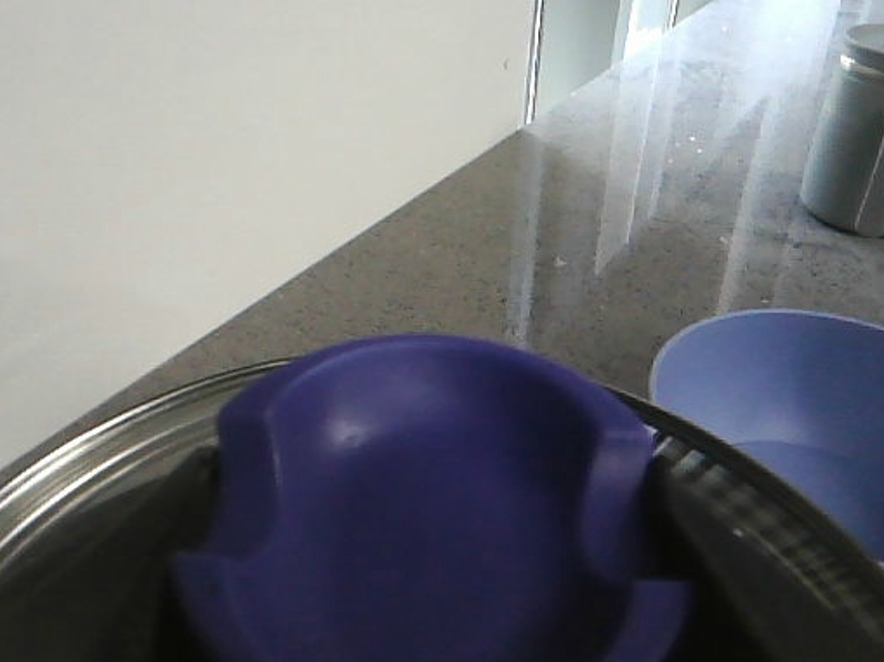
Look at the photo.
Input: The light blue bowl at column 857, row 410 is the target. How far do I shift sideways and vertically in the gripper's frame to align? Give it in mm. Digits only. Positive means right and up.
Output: (204, -130)
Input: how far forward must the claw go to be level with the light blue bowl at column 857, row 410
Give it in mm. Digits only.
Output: 255
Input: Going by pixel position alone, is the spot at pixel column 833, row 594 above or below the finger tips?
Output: below
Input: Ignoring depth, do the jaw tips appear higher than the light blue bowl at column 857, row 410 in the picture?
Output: no
